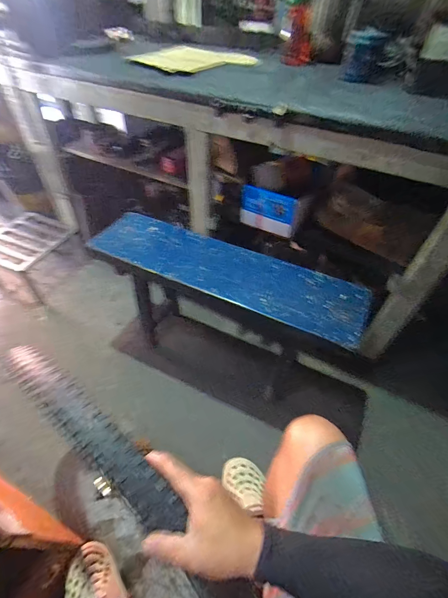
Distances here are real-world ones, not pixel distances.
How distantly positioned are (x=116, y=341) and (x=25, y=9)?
109.1cm

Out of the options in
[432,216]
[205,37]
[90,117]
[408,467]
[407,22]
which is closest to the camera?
[432,216]

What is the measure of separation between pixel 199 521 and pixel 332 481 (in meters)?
0.234

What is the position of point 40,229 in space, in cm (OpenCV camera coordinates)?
(-90.6, -34.3, 144.9)

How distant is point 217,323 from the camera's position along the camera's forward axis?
1.285 meters

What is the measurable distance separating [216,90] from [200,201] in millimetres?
345

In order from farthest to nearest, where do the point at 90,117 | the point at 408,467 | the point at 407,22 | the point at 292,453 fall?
the point at 90,117, the point at 408,467, the point at 407,22, the point at 292,453

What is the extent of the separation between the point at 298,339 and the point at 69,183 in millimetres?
1244

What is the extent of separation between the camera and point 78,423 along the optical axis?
367 millimetres

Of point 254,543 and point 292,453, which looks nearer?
point 254,543

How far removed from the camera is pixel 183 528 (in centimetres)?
35.0

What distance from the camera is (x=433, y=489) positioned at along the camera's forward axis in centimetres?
92.6

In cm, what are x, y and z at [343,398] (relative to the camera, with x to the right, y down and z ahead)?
(43.4, 35.9, 106.8)

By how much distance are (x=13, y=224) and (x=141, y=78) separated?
98.5 centimetres

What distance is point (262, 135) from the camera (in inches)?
30.81

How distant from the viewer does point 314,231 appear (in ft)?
3.576

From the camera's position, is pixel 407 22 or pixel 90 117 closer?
pixel 407 22

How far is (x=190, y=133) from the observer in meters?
0.866

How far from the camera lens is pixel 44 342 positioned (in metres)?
1.258

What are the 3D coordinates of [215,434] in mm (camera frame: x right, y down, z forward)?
(-32, 485, 1053)

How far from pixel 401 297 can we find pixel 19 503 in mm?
1226

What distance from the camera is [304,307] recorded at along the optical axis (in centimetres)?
78.7

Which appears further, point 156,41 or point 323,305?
point 156,41
